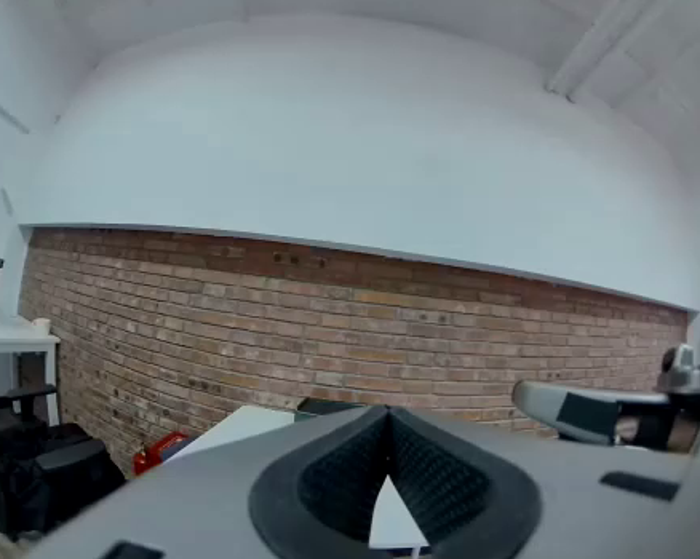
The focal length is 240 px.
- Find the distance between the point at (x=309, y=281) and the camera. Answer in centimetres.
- 102 centimetres
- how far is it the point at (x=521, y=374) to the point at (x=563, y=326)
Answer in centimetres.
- 36 centimetres
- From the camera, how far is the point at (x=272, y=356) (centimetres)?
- 96 centimetres
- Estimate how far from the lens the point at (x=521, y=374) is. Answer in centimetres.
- 92 centimetres
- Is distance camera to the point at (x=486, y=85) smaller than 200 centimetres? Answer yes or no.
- yes
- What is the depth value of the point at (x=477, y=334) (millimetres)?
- 958 millimetres
